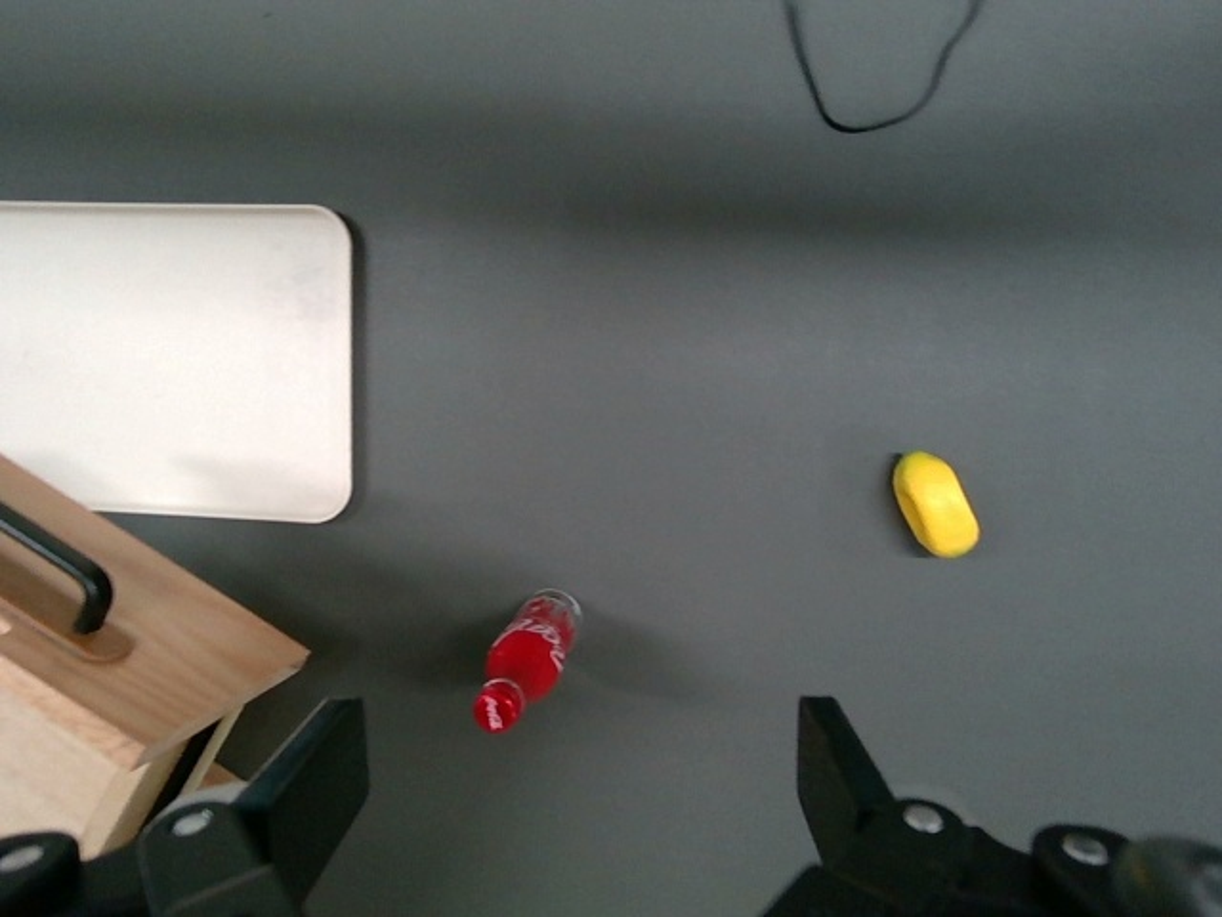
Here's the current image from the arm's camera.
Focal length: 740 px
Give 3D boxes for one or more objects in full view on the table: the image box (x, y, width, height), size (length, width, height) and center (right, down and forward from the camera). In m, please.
red soda bottle: [474, 588, 106, 146]; [0.051, 0.041, 0.189]; [-0.055, 0.137, 0.545] m
yellow computer mouse: [892, 451, 88, 107]; [0.083, 0.043, 0.053]; [0.250, 0.035, 0.575] m

